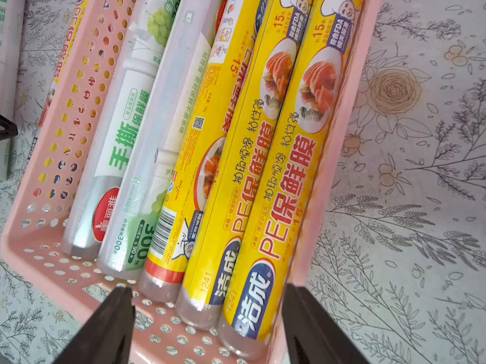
[request] If you want to line up with the pink basket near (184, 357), is it a left or a right move? Use a full sentence.
[reply] For alignment with the pink basket, the direction of travel is left.
[request] wrist cam says up or down from the gripper's centerline for the pink basket? Use a full sentence.
[reply] Judging by the wrist camera, the tool tip reaches alignment with the pink basket by moving down.
[request] Need depth of the pink basket from the camera. Answer in cm. A rough figure will do. Tell me briefly.
[reply] The pink basket is at a depth of 19 cm.
